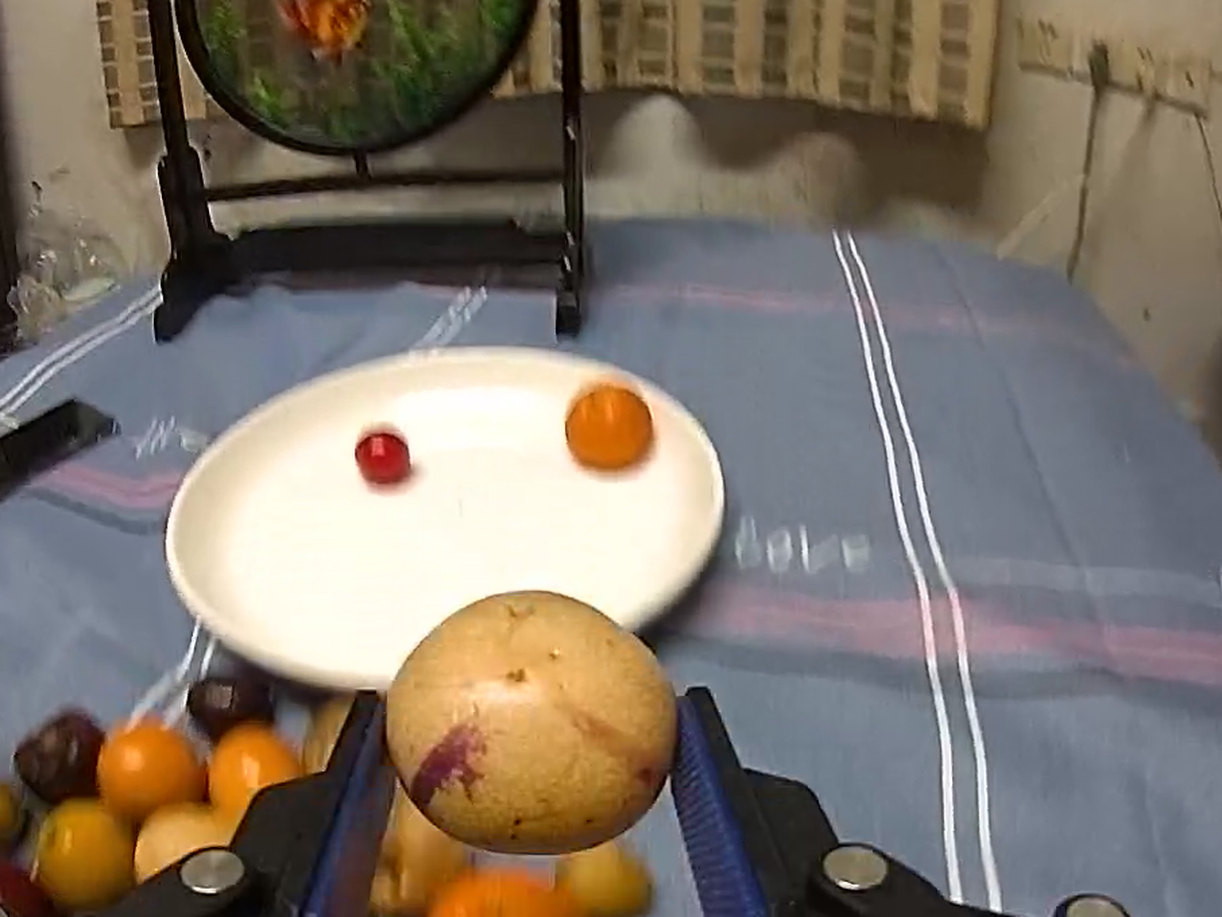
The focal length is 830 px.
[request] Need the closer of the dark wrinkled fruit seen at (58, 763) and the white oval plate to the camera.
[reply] The dark wrinkled fruit is in front.
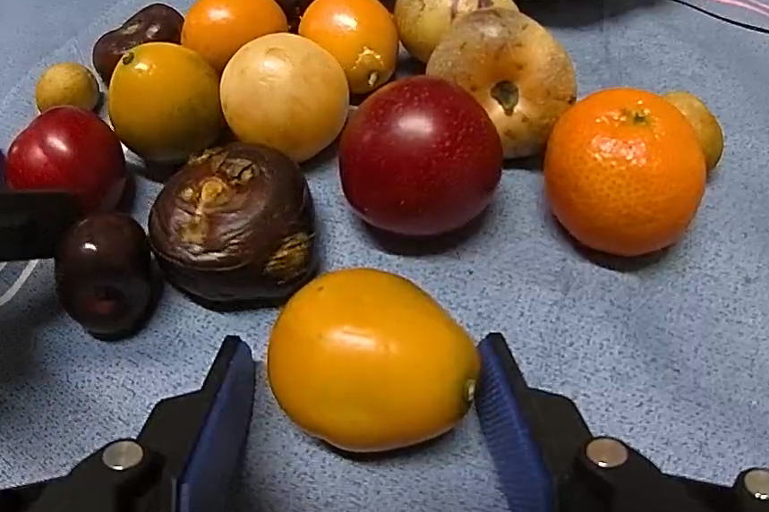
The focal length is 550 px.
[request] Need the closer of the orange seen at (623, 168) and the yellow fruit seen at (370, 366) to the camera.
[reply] The yellow fruit is in front.
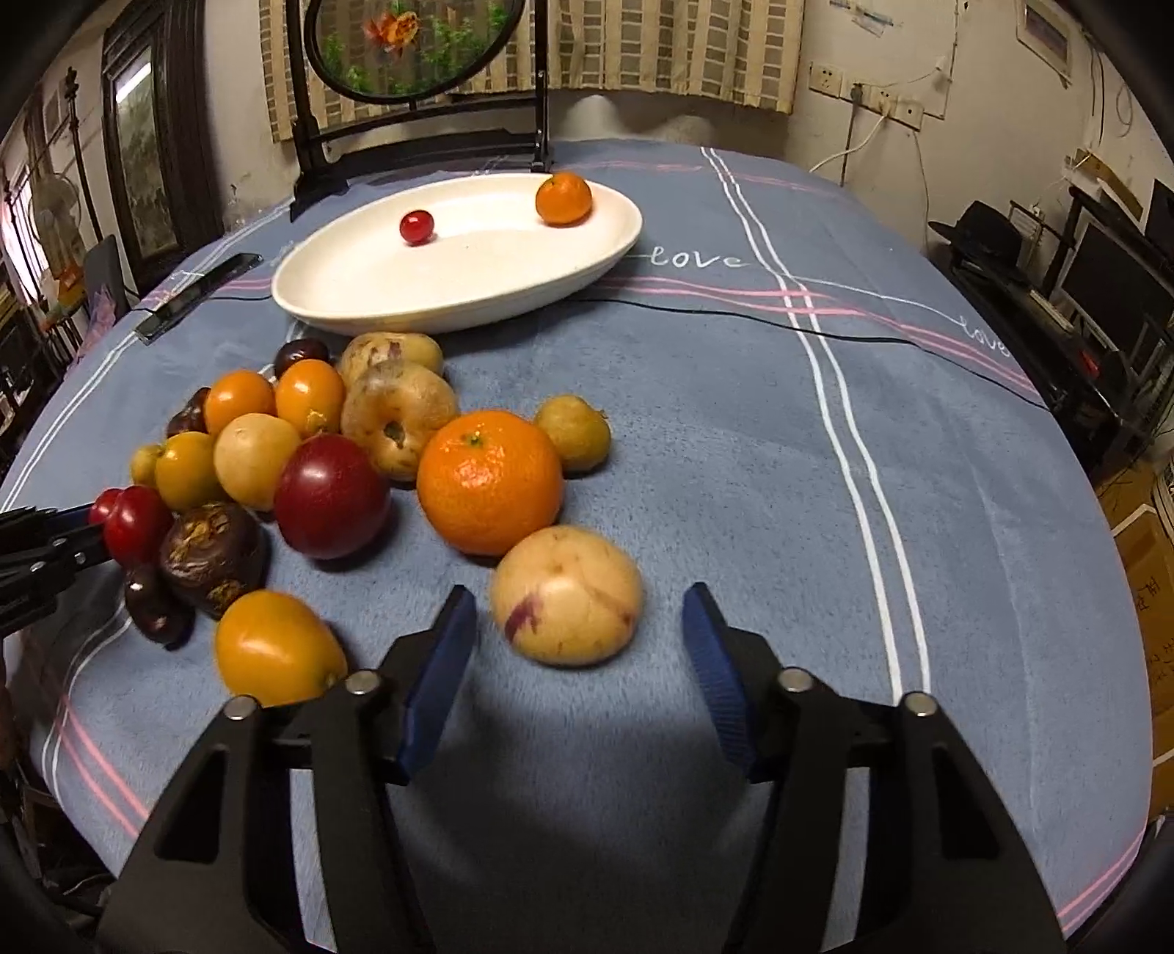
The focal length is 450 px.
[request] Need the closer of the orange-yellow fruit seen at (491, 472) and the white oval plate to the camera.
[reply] The orange-yellow fruit is in front.
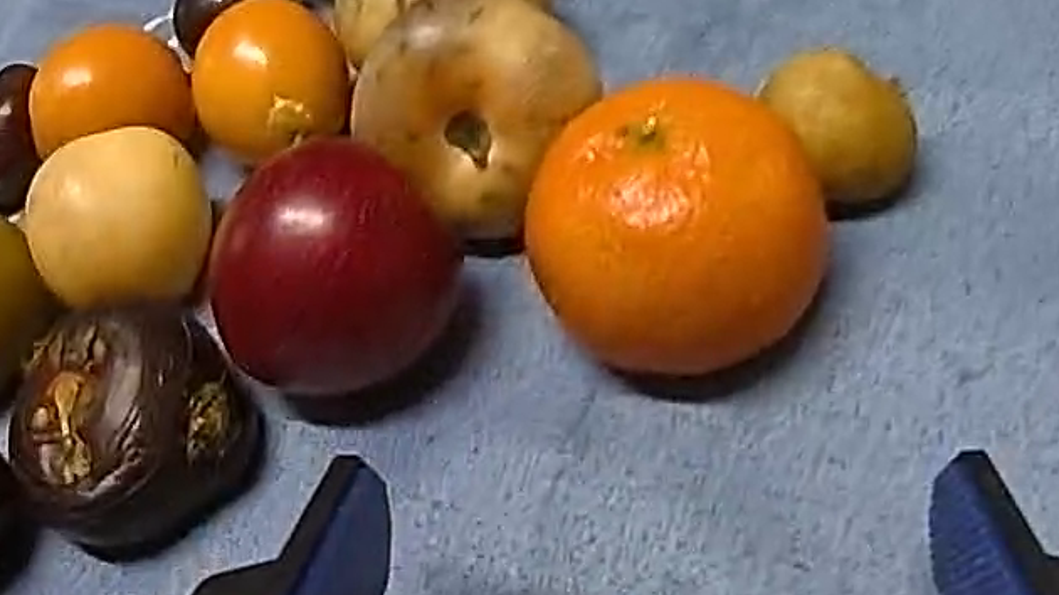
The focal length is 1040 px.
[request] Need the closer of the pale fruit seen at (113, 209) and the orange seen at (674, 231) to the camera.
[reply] The orange is in front.
